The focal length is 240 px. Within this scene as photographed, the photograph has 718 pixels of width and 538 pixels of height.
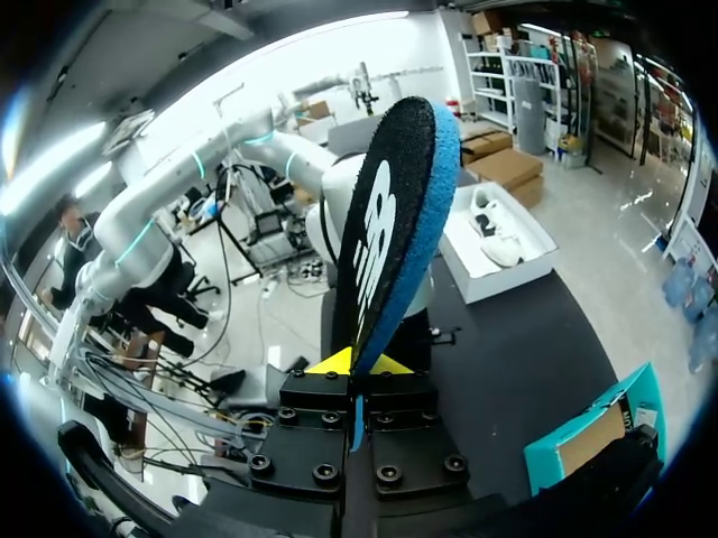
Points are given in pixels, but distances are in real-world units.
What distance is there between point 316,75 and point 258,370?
174.7cm

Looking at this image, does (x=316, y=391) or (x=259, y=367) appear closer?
(x=316, y=391)

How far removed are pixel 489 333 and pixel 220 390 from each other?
4.168 feet

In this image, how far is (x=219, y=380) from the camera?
91.7cm

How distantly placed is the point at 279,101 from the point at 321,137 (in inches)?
132.29

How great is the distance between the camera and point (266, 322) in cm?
172.1

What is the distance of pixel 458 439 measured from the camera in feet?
1.143

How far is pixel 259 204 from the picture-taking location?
2080 millimetres

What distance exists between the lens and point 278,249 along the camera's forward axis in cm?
199.3

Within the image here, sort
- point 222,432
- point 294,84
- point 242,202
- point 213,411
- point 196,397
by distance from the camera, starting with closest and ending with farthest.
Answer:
point 222,432 → point 213,411 → point 294,84 → point 196,397 → point 242,202

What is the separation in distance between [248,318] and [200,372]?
0.675 metres

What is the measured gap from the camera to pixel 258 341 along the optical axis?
1.608m

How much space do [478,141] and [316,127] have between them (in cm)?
303.4

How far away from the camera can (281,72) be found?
300.9 cm

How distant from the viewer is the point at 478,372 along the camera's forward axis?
17.08 inches

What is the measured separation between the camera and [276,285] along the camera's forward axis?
1.974 m

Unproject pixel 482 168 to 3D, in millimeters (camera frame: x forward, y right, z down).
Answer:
(1722, 1041, -817)

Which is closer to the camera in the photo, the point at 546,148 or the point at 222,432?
the point at 222,432

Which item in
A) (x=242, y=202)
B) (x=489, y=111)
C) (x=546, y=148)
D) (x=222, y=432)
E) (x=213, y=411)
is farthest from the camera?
(x=489, y=111)

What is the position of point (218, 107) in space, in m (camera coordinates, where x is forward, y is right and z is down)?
(1.366, -1.170, -1.290)

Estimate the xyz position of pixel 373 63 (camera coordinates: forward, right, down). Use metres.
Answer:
(2.907, 0.200, -3.352)

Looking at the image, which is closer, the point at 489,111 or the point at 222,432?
the point at 222,432

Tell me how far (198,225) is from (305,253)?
1002 millimetres
